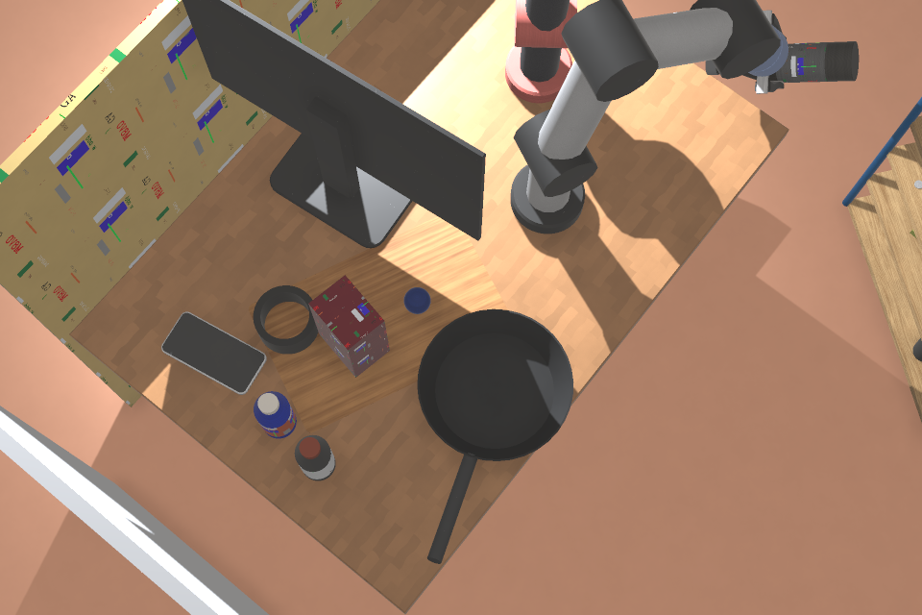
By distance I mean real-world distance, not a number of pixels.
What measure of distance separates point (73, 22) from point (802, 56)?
1.810 meters

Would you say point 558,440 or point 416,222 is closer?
point 416,222

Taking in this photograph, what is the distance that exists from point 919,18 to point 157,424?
78.34 inches

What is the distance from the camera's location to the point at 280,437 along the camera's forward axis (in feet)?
6.570

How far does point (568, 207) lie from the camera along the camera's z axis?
208.7cm

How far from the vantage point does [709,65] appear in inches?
81.76

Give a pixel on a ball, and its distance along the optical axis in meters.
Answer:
(417, 300), 2.032 meters

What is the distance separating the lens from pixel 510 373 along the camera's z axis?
203.6 cm

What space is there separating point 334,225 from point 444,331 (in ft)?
0.857

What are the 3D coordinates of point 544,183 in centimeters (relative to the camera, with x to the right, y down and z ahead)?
(12.2, -18.3, 191.2)

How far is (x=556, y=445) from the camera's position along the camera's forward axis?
2.762m

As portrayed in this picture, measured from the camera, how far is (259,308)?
79.53 inches

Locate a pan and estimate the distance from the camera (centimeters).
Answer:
[492, 395], 202.6 centimeters

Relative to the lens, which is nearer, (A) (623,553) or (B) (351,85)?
(B) (351,85)

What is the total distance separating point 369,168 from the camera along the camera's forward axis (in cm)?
201.5

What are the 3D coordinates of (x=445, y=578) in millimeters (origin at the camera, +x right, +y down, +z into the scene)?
(-33, 558, 2678)

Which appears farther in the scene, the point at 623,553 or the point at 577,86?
the point at 623,553

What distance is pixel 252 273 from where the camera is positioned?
2.088 meters

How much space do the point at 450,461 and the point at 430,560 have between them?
0.559ft
